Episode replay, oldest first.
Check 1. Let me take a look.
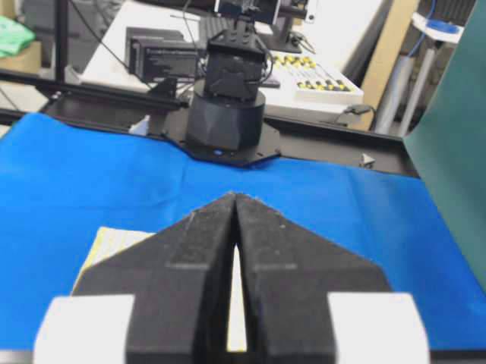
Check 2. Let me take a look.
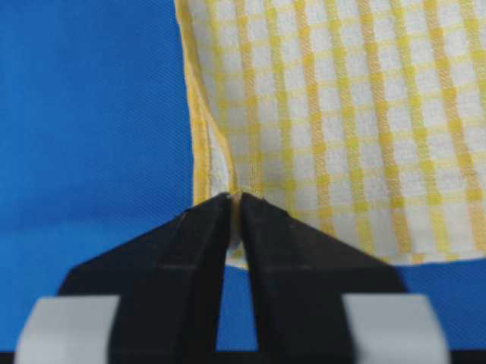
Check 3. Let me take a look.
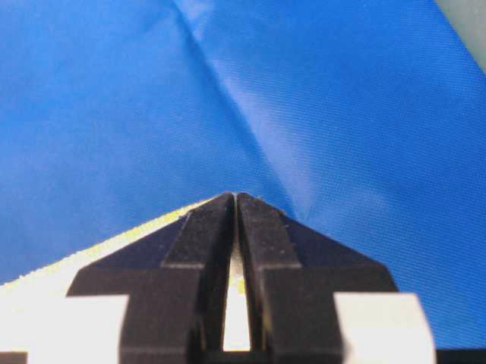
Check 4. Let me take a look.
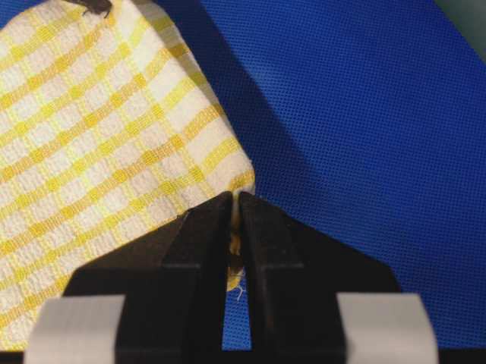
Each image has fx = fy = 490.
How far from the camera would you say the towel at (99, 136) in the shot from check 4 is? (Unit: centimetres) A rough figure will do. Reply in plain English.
The depth is 20 centimetres.
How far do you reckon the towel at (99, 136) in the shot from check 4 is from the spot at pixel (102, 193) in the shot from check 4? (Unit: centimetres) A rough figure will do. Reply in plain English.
I'd say 2 centimetres.
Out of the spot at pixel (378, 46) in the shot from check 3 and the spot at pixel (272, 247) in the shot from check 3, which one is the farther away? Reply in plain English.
The spot at pixel (378, 46) in the shot from check 3, by depth.
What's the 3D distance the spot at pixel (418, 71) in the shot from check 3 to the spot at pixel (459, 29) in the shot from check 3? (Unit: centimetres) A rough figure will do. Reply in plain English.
It's about 3 centimetres.
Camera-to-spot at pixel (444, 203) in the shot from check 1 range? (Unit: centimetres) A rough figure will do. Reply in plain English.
About 70 centimetres.
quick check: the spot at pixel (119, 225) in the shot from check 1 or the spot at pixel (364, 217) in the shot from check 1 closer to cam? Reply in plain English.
The spot at pixel (119, 225) in the shot from check 1.
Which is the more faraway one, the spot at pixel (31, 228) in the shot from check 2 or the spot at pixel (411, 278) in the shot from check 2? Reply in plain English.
The spot at pixel (31, 228) in the shot from check 2 lies farther out.
